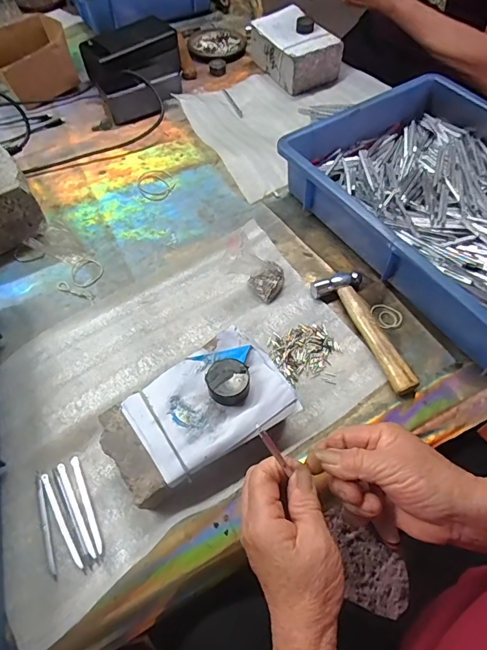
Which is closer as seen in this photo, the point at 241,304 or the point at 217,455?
the point at 217,455

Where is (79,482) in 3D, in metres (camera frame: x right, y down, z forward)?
(-0.148, 0.143, 0.379)

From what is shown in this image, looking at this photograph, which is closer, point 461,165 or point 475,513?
point 475,513

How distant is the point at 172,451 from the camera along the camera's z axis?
35.5 centimetres

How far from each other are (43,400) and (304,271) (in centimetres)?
32.2

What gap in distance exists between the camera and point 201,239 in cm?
54.4

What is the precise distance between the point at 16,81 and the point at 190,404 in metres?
0.609

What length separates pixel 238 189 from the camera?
0.591m

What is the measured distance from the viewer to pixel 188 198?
58.6 centimetres

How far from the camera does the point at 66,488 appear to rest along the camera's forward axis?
0.375 m

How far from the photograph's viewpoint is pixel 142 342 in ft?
1.474

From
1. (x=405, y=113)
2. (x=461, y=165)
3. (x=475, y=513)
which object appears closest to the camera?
(x=475, y=513)

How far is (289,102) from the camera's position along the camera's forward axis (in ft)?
2.296

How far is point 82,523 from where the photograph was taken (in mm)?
359

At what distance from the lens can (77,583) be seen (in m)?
0.335

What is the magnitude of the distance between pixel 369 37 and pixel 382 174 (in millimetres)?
426

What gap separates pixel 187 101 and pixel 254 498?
61.0 cm

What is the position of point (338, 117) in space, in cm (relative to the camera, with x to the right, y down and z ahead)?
(12.6, -27.4, 55.6)

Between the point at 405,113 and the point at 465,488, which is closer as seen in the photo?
the point at 465,488

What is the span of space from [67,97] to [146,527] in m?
0.688

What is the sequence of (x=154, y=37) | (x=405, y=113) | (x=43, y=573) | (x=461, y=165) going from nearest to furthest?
(x=43, y=573)
(x=461, y=165)
(x=405, y=113)
(x=154, y=37)

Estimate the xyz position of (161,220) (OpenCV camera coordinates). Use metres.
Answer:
(-0.110, -0.139, 0.560)

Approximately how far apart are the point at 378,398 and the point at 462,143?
387mm
